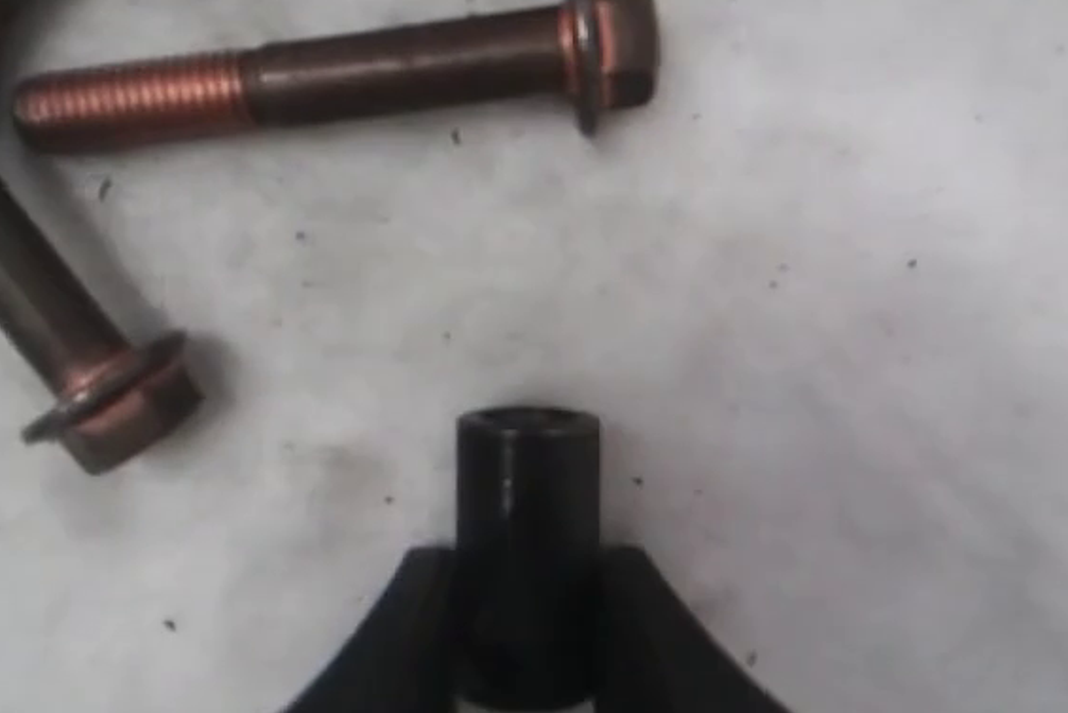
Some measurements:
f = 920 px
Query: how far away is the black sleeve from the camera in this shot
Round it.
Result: approx. 11cm
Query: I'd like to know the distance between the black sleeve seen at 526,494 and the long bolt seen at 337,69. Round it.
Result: approx. 6cm
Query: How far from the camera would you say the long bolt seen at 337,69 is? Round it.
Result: approx. 11cm
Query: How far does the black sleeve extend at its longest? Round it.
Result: approx. 4cm
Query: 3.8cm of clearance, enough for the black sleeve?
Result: yes
